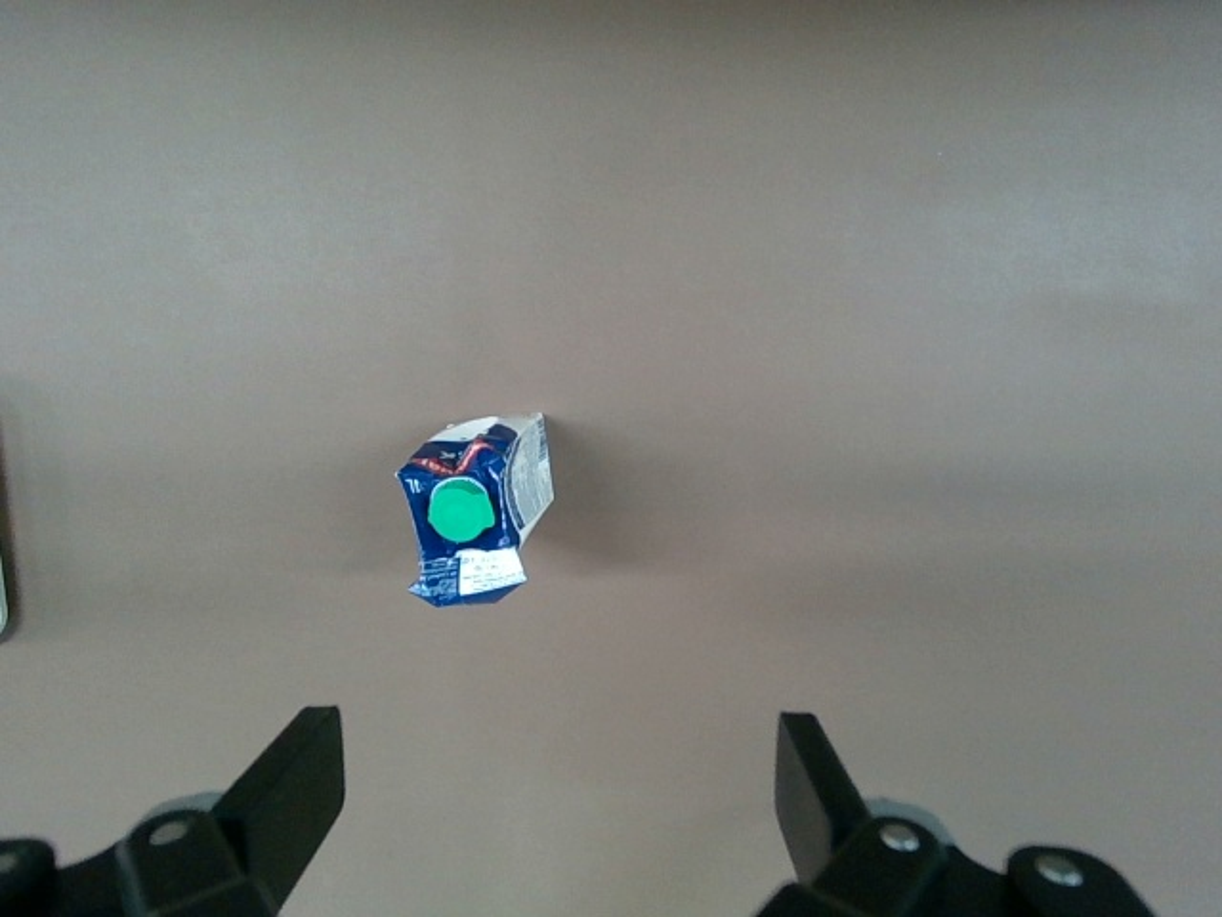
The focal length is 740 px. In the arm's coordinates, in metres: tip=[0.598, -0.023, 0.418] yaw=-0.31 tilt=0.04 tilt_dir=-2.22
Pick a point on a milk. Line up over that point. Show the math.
Milk: pixel (474, 516)
Spot straight below the gripper: (603, 457)
Offset right in the picture: about -0.064 m
Offset up in the picture: about -0.001 m
Picture right, in the arm's axes = (cos(yaw), sin(yaw)) = (cos(-0.31), sin(-0.31)) = (0.952, -0.305)
Picture up, in the arm's axes = (-sin(yaw), cos(yaw)) = (0.305, 0.952)
Move = offset right * picture right + offset up * picture up = -0.064 * (0.952, -0.305) + (-0.001) * (0.305, 0.952) = (-0.061, 0.019) m
Target = tip + move = (0.598, -0.023) + (-0.061, 0.019) = (0.537, -0.004) m
Distance to move = sqrt((-0.061)^2 + 0.019^2) = 0.064 m
Lined up to begin with (within 0.02 m)? 0.064 >= 0.02, so no
